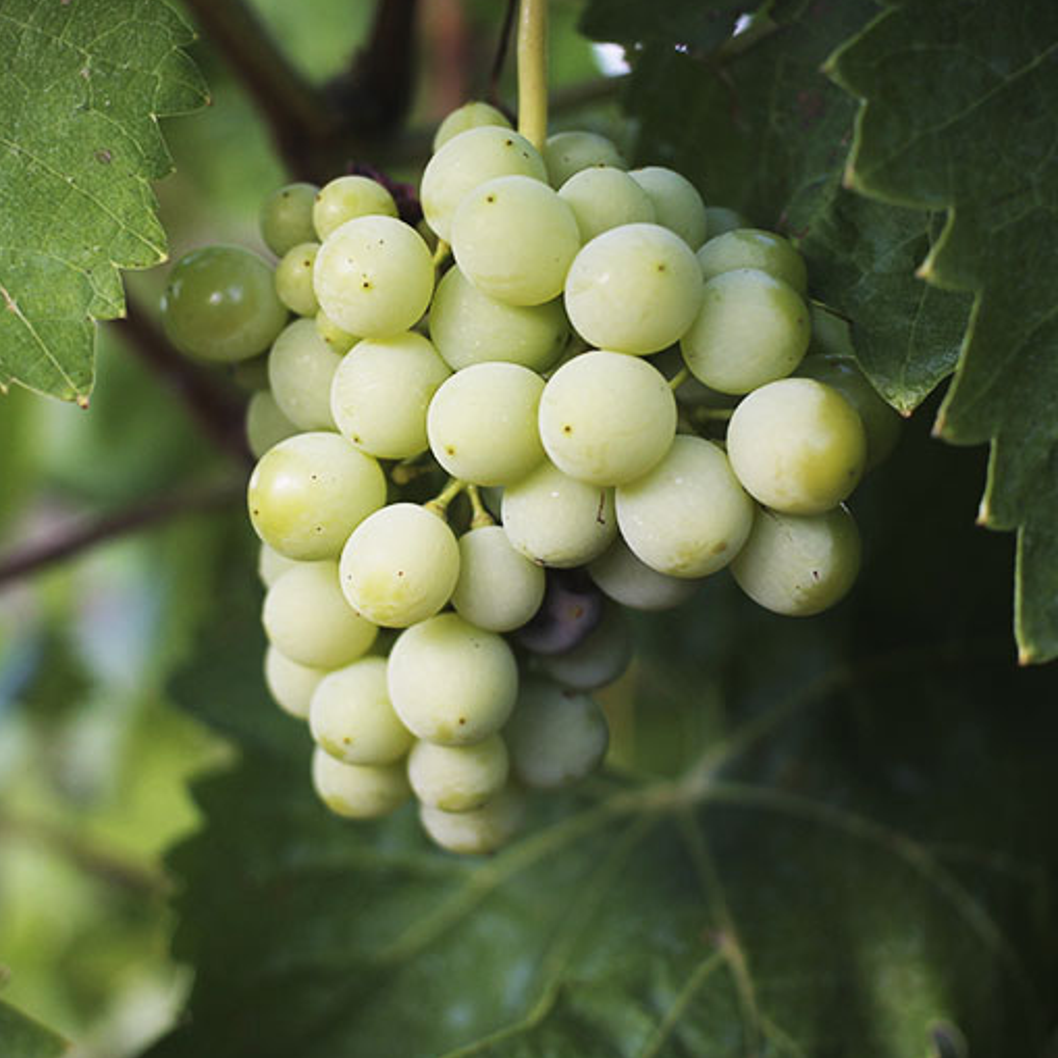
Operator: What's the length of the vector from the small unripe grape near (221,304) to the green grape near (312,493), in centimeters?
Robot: Estimated: 3.2 centimeters.
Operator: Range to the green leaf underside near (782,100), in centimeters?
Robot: About 27.2 centimeters.
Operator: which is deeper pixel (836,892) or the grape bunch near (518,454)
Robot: Probably pixel (836,892).
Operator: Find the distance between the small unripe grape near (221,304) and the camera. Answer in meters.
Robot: 0.263 meters from the camera.
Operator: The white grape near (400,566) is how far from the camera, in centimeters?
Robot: Somewhere near 23.8 centimeters.
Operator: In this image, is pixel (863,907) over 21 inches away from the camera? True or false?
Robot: false
